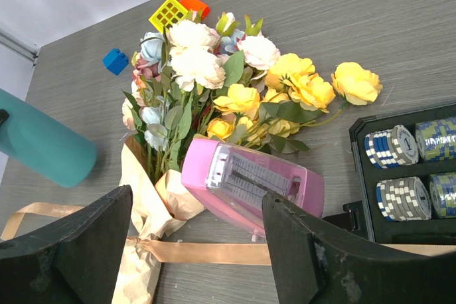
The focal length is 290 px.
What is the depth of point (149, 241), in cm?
37.4
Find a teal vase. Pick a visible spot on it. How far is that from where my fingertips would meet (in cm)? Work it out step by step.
Where the fingertips would meet: pixel (195, 192), depth ≈ 14.9 cm
Teal vase: pixel (32, 137), depth ≈ 44.2 cm
Forward = object depth - fingertip depth = 44.2 - 14.9 = 29.3 cm
Right of the fingertips ≈ -25.8 cm
Down from the fingertips ≈ -5.2 cm
Distance = sqrt(forward^2 + right^2 + down^2) = sqrt(29.3^2 + (-25.8)^2 + (-5.2)^2) = 39.4 cm
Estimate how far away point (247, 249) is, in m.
0.376
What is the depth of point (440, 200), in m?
0.239
